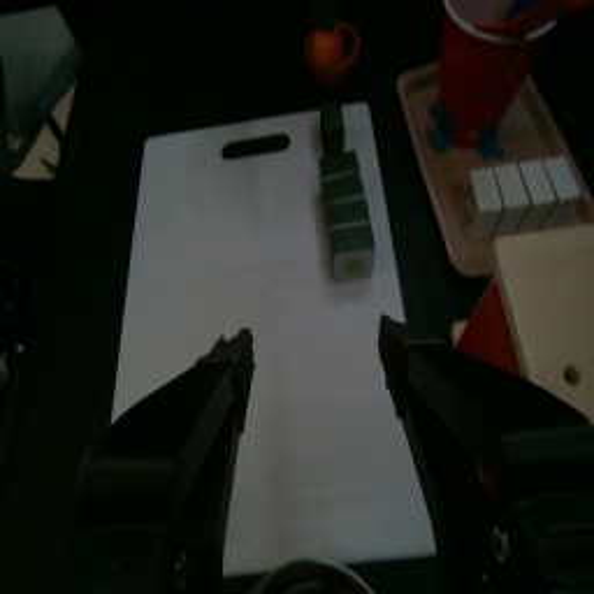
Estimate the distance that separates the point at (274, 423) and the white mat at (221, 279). 128 millimeters
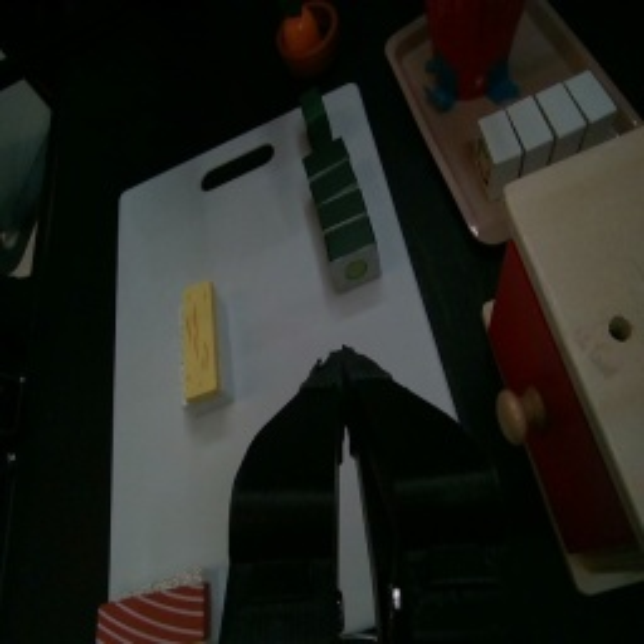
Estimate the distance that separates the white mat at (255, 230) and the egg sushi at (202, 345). 107 millimeters
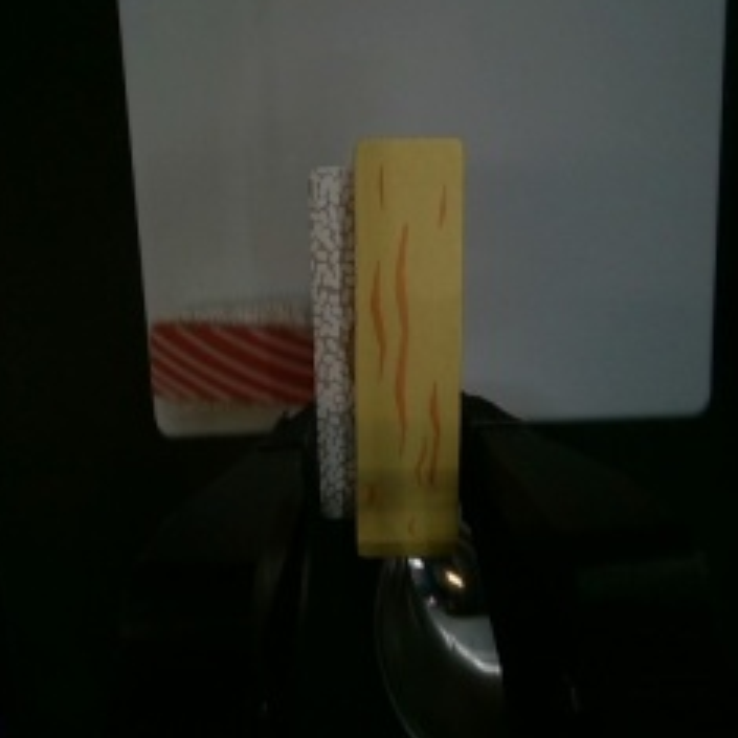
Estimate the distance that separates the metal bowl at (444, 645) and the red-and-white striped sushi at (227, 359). 146 millimeters
